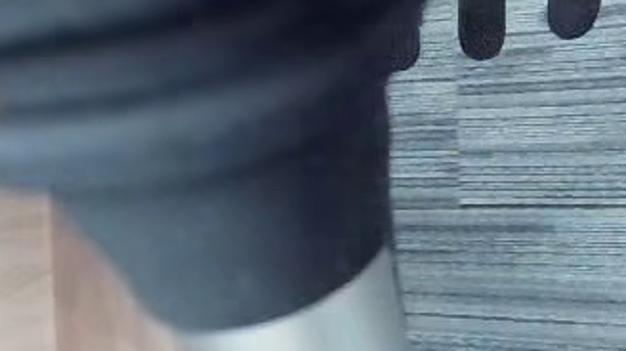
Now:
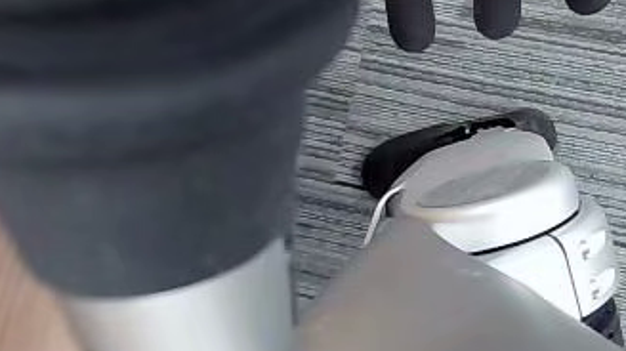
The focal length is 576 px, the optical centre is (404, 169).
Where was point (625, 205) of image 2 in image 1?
out of view
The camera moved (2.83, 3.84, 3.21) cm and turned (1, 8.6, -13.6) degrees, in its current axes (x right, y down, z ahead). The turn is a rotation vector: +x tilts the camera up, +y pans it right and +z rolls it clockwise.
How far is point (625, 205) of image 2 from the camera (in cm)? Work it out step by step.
In image 1: out of view, so can't triangulate
Estimated depth ≈ 53.3 cm
